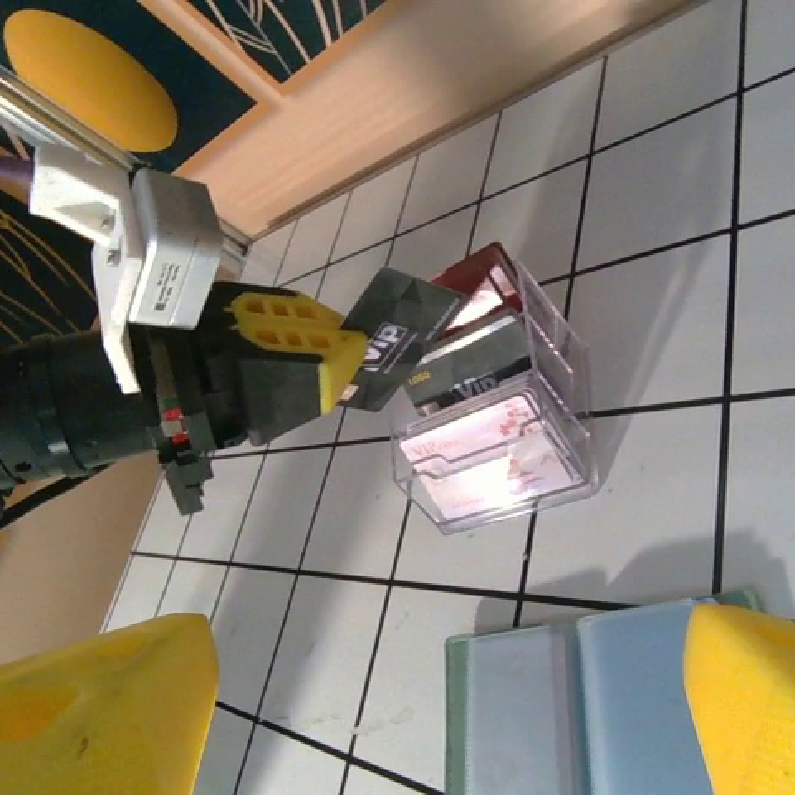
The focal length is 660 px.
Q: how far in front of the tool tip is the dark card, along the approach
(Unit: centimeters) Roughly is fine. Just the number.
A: 23
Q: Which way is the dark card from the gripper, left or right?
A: left
